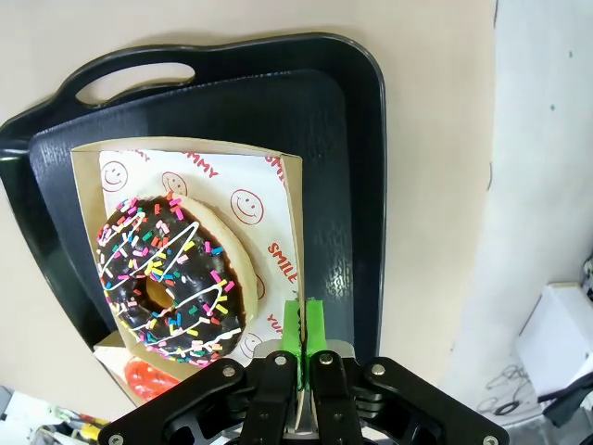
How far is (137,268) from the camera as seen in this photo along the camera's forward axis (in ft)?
0.47

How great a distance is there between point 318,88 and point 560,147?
126.7cm

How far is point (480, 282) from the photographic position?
132.3cm

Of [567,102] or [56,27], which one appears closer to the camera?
[56,27]

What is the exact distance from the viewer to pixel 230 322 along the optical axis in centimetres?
14.5

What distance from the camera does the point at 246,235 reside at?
0.14m

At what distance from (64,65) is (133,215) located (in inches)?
5.58

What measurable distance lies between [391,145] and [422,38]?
69 millimetres

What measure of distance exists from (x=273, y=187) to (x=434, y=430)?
0.10 m

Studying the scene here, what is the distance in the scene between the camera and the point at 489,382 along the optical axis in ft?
5.84

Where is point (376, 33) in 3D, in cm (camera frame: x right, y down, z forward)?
(4.3, -11.1, 16.4)

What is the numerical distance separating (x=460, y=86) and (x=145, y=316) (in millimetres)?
219

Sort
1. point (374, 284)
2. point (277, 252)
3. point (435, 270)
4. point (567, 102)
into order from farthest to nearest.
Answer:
point (567, 102)
point (435, 270)
point (374, 284)
point (277, 252)

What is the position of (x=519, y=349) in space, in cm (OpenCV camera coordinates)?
(122.5, 66.7, 152.9)

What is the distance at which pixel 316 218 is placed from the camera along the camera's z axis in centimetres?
22.4

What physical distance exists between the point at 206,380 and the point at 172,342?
72 millimetres

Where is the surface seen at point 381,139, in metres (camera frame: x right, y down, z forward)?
(0.042, -0.047, 0.168)

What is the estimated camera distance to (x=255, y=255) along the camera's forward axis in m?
0.15

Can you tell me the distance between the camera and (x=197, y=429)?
0.08 m

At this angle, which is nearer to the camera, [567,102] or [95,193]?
[95,193]

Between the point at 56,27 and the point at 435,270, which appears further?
the point at 435,270

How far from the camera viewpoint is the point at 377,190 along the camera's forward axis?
0.19m

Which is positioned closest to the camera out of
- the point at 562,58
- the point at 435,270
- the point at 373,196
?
the point at 373,196
